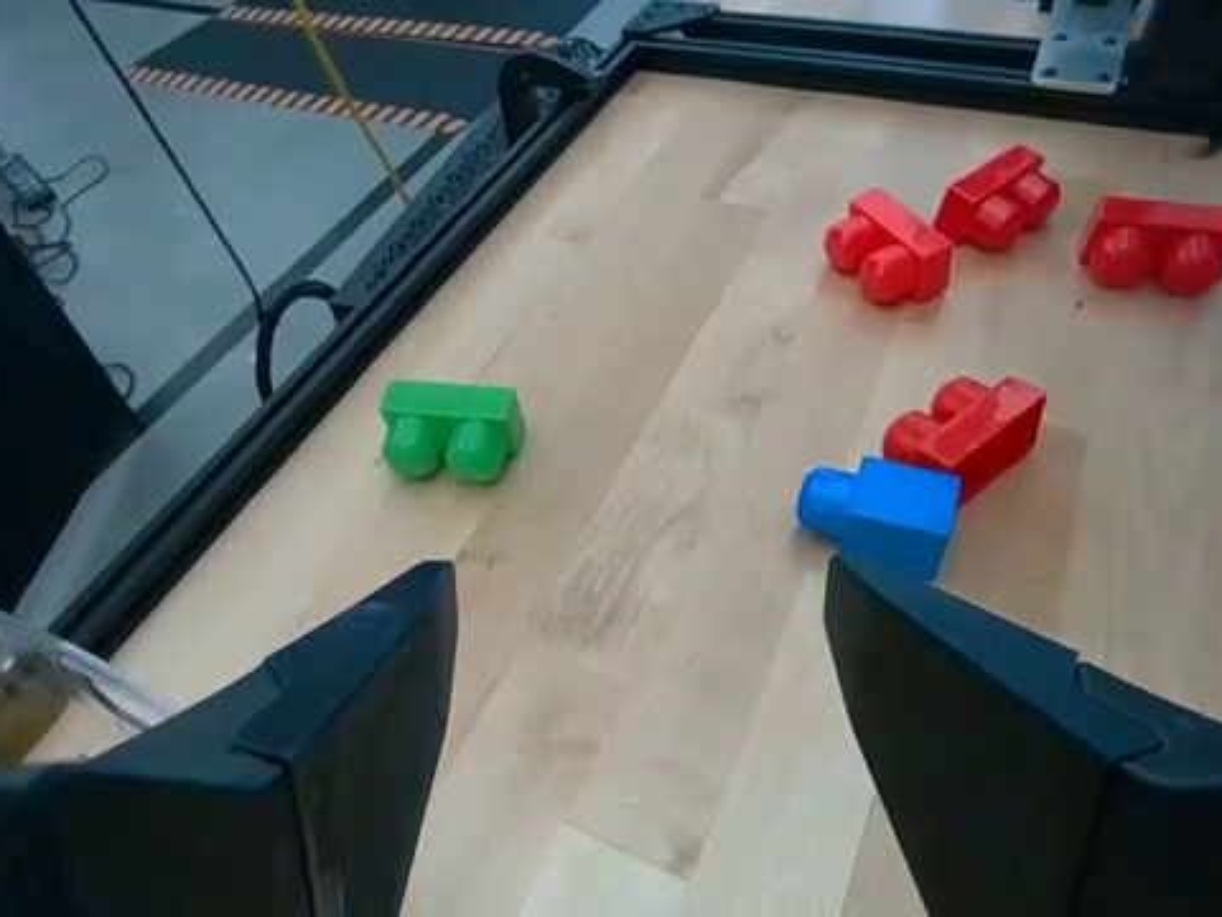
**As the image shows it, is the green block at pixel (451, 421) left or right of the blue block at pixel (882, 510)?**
left

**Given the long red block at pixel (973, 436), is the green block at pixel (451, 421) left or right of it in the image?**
left

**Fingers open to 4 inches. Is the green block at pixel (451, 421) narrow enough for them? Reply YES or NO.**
YES

